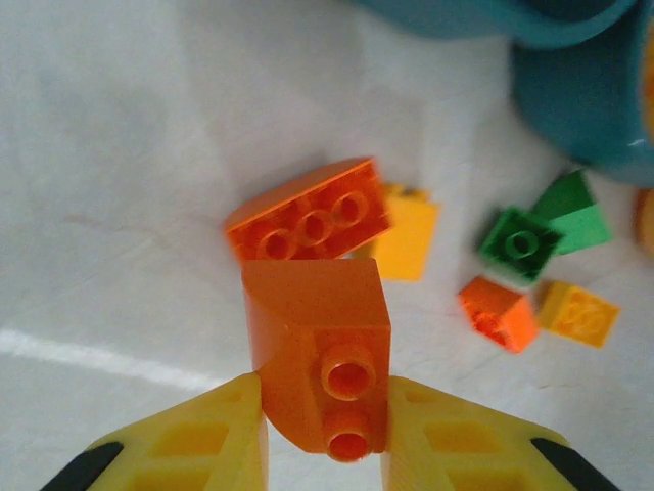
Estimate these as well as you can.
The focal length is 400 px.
Question: If you read the photo like a line of English text, does the orange brick @ 501,314 come after or before the middle? Format: JSON
Answer: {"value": "after"}

Question: Scanning the photo from right to left, which object comes up first: the yellow brick @ 575,314 or the orange lego @ 319,322? Format: JSON
Answer: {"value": "the yellow brick"}

Question: A robot reported the orange lego @ 319,322 as the more distant object compared with the green brick @ 568,205. Was that report accurate? Format: JSON
Answer: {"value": "no"}

Question: If a tape measure were stretched from the orange lego @ 319,322 to the green brick @ 568,205, which way would it unroll in the image, left or right? Format: JSON
Answer: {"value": "right"}

Question: If a grayscale depth render shows close things white and distant things black, which would be whiter, the yellow brick @ 575,314 or the orange lego @ 319,322? Format: JSON
Answer: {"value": "the orange lego"}

Question: Suppose the image is rotated 180 degrees. Which of the green brick @ 568,205 or the orange brick @ 501,314 would end up nearer the bottom edge? Format: JSON
Answer: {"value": "the green brick"}

